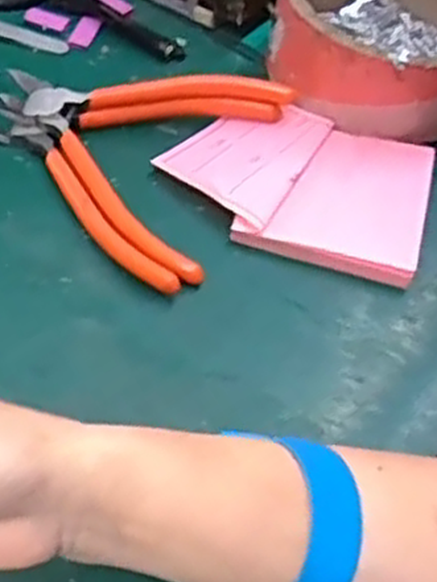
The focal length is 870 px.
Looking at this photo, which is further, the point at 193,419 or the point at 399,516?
the point at 193,419

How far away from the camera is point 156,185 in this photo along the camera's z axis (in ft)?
1.447

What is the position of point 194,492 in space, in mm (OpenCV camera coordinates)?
(-8, 64, 275)

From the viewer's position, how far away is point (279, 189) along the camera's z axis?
1.414ft

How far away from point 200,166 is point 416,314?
12.5 cm

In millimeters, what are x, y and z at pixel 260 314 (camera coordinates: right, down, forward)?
(18, 11, 400)

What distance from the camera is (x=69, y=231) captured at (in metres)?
0.416

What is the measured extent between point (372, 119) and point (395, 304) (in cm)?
10.1

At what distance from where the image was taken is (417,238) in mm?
425

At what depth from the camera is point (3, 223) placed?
41.6 cm

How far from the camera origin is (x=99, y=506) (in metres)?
0.266

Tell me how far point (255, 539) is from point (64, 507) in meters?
0.063

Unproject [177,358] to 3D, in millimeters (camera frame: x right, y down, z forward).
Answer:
(-18, 30, 381)

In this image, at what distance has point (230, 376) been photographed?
14.97 inches

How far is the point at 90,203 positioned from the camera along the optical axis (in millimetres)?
416

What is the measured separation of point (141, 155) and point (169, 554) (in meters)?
0.236

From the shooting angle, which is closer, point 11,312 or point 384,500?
point 384,500

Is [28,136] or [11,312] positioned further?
[28,136]

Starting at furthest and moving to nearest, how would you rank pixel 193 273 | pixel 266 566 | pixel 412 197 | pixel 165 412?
pixel 412 197
pixel 193 273
pixel 165 412
pixel 266 566

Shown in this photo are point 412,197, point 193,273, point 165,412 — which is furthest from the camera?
point 412,197

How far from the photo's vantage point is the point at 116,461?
0.886ft
